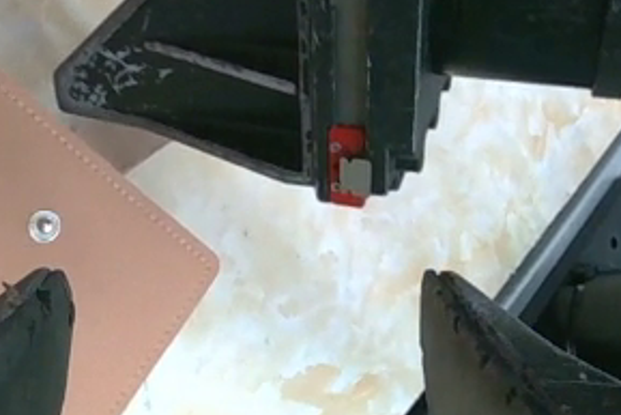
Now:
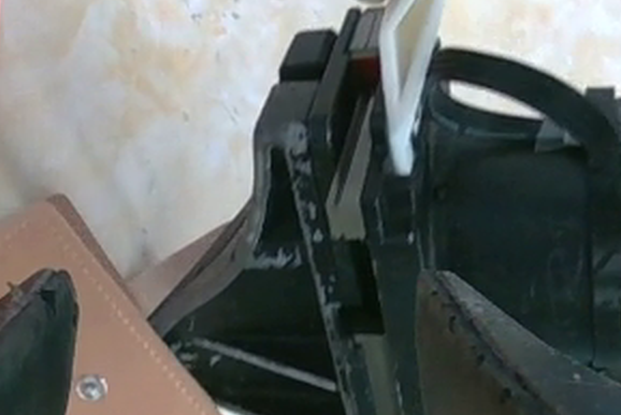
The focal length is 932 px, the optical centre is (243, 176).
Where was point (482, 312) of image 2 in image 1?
on the gripper
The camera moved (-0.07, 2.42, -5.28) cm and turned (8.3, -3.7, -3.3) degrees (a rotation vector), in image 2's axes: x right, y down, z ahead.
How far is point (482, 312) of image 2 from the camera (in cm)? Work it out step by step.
Same point in image 1: it moves with the camera, so can't triangulate
Estimated depth: about 12.6 cm
